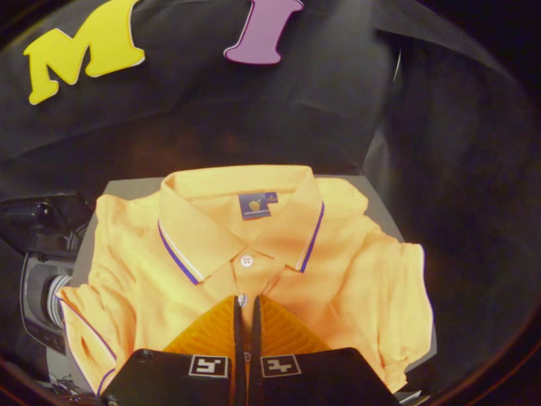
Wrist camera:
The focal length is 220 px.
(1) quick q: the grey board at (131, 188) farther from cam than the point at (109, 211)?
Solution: yes
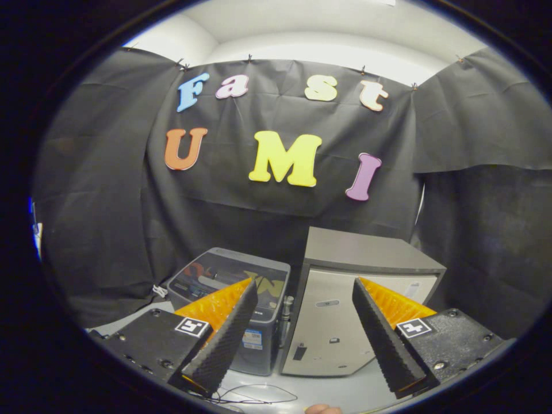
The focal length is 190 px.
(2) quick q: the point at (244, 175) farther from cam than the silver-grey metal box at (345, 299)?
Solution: yes
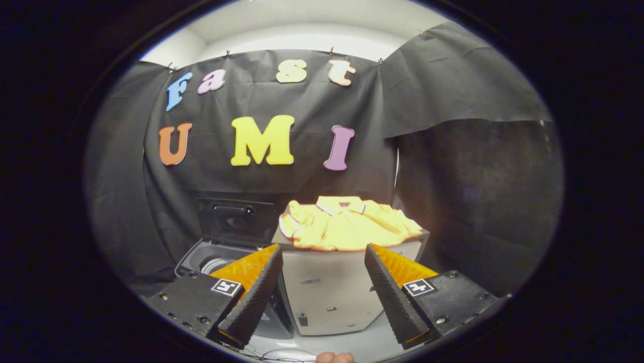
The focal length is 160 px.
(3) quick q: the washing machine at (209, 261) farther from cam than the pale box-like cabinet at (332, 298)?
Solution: yes
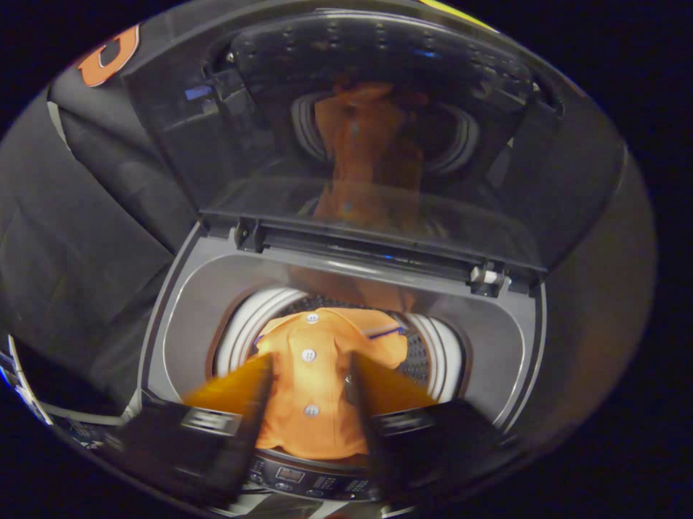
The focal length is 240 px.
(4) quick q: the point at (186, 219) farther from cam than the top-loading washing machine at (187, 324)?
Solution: yes
